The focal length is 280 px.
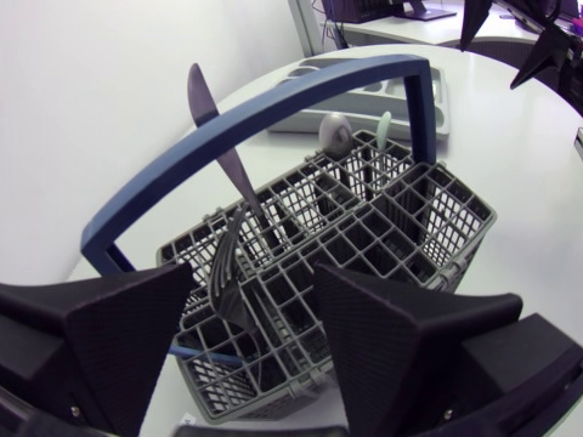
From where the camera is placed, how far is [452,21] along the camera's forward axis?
887mm

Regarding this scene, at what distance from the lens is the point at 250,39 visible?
847 mm

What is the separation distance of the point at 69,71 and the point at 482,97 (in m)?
0.828

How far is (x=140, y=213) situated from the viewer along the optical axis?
0.098 m

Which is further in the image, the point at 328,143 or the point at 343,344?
the point at 328,143

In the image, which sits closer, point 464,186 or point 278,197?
point 464,186

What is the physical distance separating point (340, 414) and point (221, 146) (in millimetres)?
231

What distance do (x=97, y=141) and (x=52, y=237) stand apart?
8.38 inches

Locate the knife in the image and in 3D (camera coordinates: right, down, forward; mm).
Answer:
[205, 102], at (-54, -74, 158)

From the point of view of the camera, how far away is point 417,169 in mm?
189

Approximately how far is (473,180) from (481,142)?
0.323 ft

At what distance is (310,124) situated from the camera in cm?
45.3

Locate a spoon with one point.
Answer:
(337, 128)

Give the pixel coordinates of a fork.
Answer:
(227,270)

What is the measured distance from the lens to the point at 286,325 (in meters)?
0.146

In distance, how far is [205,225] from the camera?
0.701ft

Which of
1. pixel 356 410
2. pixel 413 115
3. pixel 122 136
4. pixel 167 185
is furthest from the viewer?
pixel 122 136

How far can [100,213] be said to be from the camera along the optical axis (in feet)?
0.325

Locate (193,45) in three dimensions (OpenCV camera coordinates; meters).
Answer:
(-0.264, -0.482, 0.622)

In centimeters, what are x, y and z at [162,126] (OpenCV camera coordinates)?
(-30.9, -21.9, 58.3)
